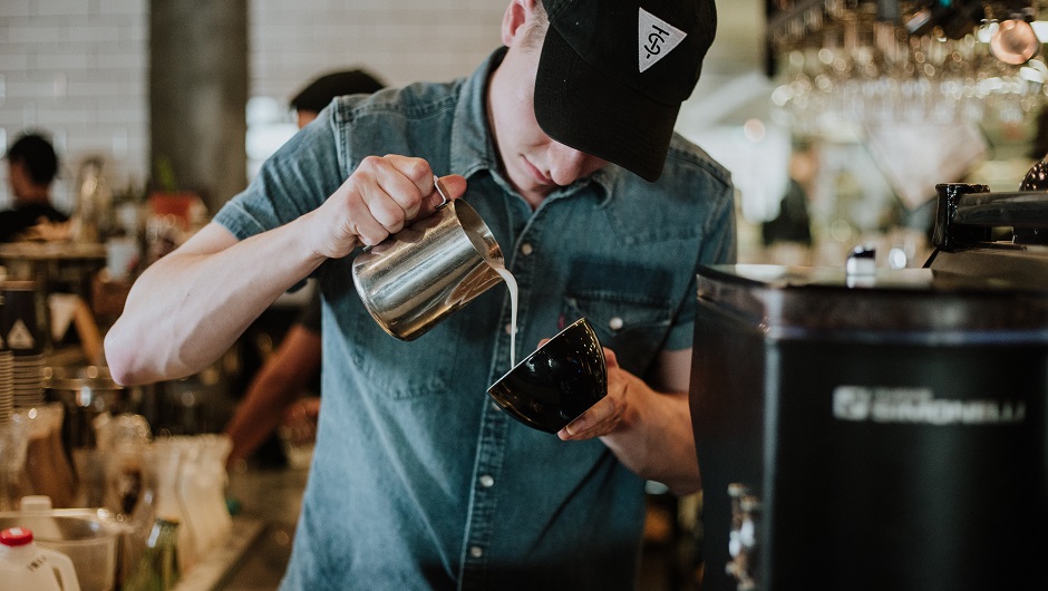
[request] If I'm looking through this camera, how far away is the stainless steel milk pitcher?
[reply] 121 centimetres
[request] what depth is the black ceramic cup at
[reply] 115 centimetres
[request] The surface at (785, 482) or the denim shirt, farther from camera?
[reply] the denim shirt
